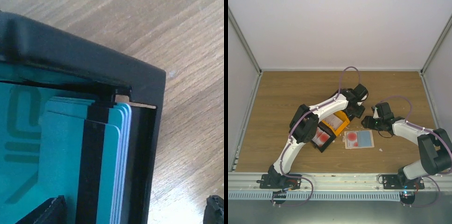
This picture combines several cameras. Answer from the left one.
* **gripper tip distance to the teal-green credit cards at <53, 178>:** 1.4 in
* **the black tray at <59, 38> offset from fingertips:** left: 0.7 in; up: 2.6 in; back: 0.5 in
